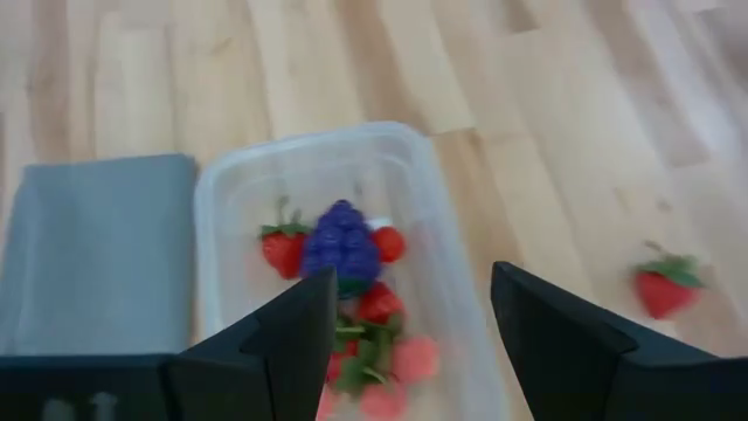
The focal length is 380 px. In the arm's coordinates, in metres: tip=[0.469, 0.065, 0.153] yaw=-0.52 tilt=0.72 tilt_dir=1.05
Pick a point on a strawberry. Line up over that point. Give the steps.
Strawberry: pixel (380, 304)
Spot straight below the gripper: (395, 322)
Gap right in the image ≈ -0.009 m
Gap up in the image ≈ 0.010 m
Image right, in the arm's axes = (cos(yaw), sin(yaw)) = (cos(-0.52), sin(-0.52)) = (0.868, -0.497)
Image up, in the arm's axes = (-sin(yaw), cos(yaw)) = (0.497, 0.868)
Move = gap right × image right + gap up × image up = -0.009 × (0.868, -0.497) + 0.010 × (0.497, 0.868) = (-0.003, 0.013) m
Target = tip + move = (0.469, 0.065) + (-0.003, 0.013) = (0.466, 0.078) m
Length of the move = √((-0.003)² + 0.013²) = 0.013 m
Lined up before moving (within 0.02 m)? 0.013 < 0.02, so yes
